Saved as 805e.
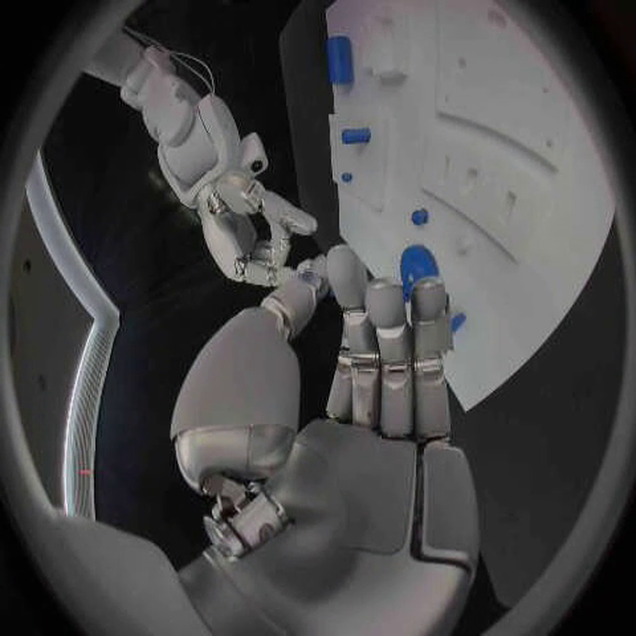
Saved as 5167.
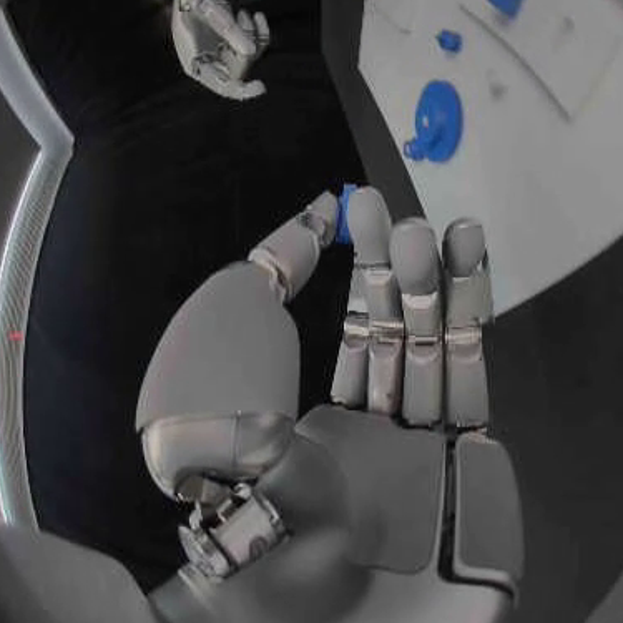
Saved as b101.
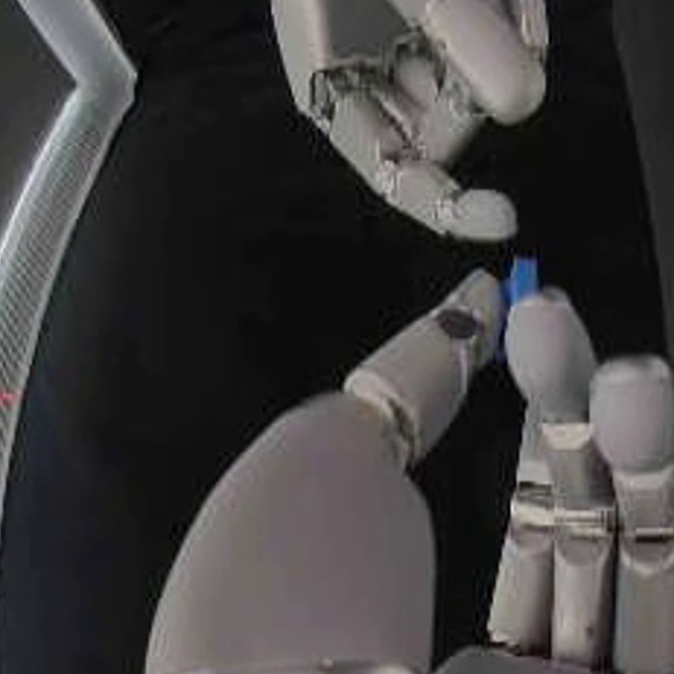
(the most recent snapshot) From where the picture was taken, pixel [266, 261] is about 883 millimeters away.
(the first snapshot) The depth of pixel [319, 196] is 466 millimeters.
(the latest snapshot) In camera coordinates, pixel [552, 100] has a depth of 746 millimeters.
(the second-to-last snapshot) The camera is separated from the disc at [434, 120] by 143 millimeters.
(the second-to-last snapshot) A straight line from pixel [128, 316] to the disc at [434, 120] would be 851 millimeters long.
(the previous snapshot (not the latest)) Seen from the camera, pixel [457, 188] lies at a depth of 161 millimeters.
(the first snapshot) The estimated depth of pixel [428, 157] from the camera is 133 millimeters.
